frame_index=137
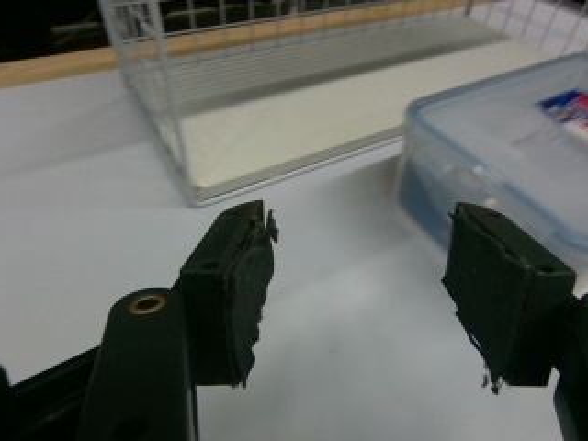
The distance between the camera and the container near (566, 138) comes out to 20cm.
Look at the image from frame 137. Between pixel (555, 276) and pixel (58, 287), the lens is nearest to pixel (555, 276).
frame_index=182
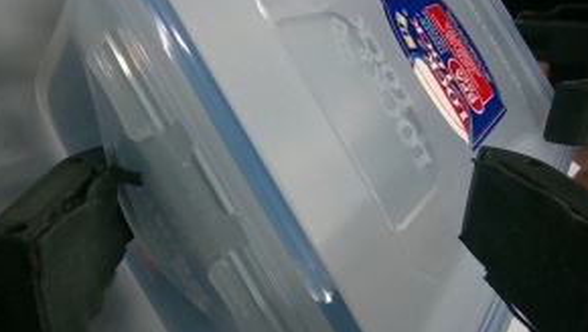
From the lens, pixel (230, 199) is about 7cm away.
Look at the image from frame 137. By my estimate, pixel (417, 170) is 23cm from the camera.
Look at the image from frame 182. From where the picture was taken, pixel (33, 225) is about 6cm away.
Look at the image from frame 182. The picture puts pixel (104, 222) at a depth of 8cm.
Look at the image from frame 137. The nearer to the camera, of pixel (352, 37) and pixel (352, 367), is pixel (352, 367).
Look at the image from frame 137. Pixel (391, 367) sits 18cm from the camera.
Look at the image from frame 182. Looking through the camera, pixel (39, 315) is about 6cm away.
